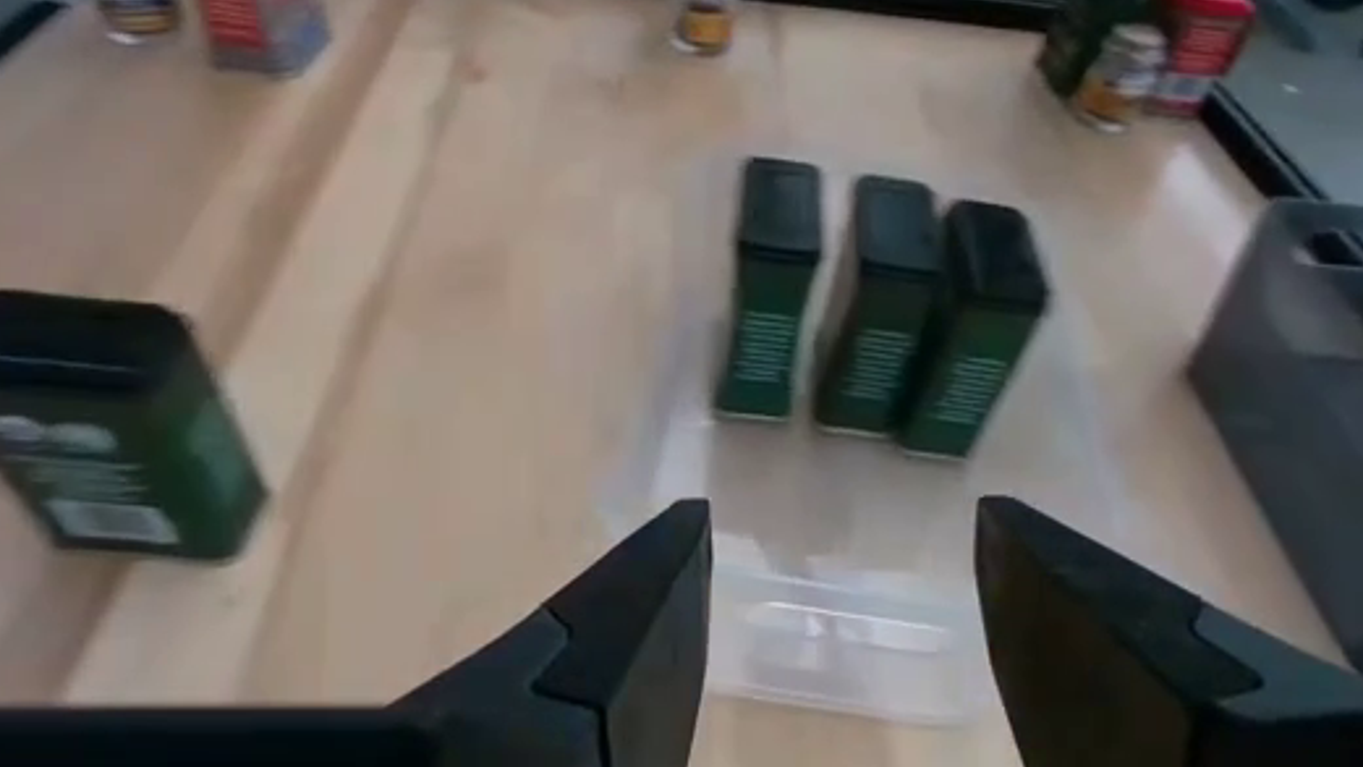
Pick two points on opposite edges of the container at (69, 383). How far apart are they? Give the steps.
Physical size ~ 9.5 cm
Opposite edges: (0, 291), (227, 559)
Apparent size = sqrt((227 - 0)**2 + (559 - 291)**2) = 351 px
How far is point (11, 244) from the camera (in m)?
0.349
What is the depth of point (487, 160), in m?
0.439
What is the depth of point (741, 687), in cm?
26.2
